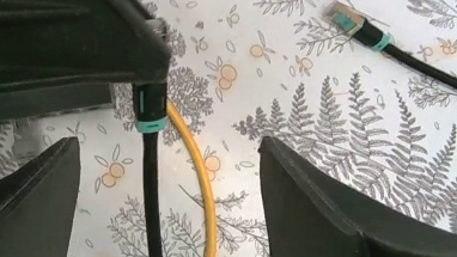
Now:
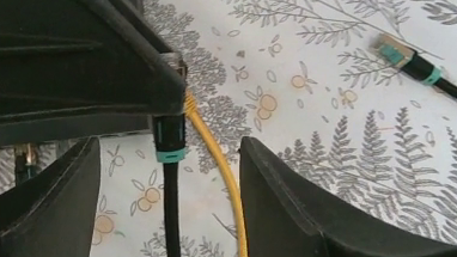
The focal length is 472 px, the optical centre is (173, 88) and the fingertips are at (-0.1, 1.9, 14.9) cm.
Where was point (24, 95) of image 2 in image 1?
[8, 64]
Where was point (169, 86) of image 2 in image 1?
[155, 53]
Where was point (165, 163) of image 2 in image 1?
[145, 133]
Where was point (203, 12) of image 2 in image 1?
out of view
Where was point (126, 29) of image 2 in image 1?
out of view
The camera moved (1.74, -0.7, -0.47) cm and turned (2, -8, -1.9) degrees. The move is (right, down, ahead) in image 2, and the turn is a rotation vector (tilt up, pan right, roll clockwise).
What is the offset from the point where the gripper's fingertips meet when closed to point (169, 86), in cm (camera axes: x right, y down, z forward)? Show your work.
Match in image 1: (155, 53)
Lens distortion: small
With the camera's turn undone = (155, 53) rotated by (-2, 8, 1.9) degrees = (222, 70)
Parallax in x = 222 − 169 = 53 px
Pixels from centre = 222 − 173 = 49 px
Depth = (focal length × move right − pixels from centre × move ahead) ÷ parallax = (472 × 1.74 − 49 × (-0.47)) ÷ 53 = (821.28 − (-23.03)) ÷ 53 = 844.31 ÷ 53 = 15.9 cm
Right of the camera = (x − centre x) × depth ÷ focal length = (169 − 173) × 15.9 ÷ 472 = -0.1 cm
Down from the camera = (y − centre y) × depth ÷ focal length = (86 − 88) × 15.9 ÷ 472 = -0.1 cm
From the fingertips = (right, down, depth) − fingertips = (-0.1, -0.1, 15.9) − (-0.1, 1.9, 14.9) = (0.0, -2.0, 1.0) cm
Between the fingers? no
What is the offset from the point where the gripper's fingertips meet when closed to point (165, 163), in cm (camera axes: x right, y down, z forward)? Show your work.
Match in image 1: (145, 133)
Lens distortion: small
With the camera's turn undone = (145, 133) rotated by (-2, 8, 1.9) degrees = (209, 150)
Parallax in x = 209 − 165 = 44 px
Pixels from centre = 209 − 173 = 36 px
Depth = (focal length × move right − pixels from centre × move ahead) ÷ parallax = (472 × 1.74 − 36 × (-0.47)) ÷ 44 = (821.28 − (-16.92)) ÷ 44 = 838.2 ÷ 44 = 19.1 cm
Right of the camera = (x − centre x) × depth ÷ focal length = (165 − 173) × 19.1 ÷ 472 = -0.3 cm
Down from the camera = (y − centre y) × depth ÷ focal length = (163 − 88) × 19.1 ÷ 472 = 3.0 cm
From the fingertips = (right, down, depth) − fingertips = (-0.3, 3.0, 19.1) − (-0.1, 1.9, 14.9) = (-0.2, 1.1, 4.2) cm
Between the fingers? no
